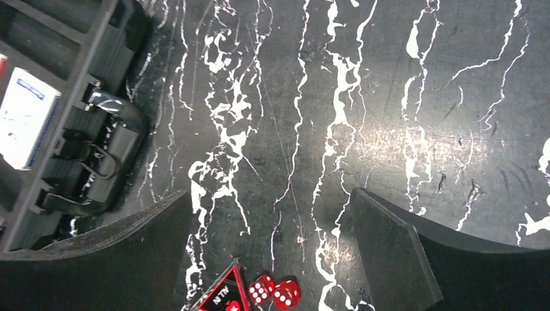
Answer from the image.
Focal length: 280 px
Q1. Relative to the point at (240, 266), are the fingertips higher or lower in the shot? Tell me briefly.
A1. The fingertips are higher in the shot.

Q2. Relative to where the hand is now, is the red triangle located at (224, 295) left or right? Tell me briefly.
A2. The red triangle located at (224, 295)? left.

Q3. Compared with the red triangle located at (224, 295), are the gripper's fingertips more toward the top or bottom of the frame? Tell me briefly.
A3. The gripper's fingertips are closer to the top edge than the red triangle located at (224, 295).

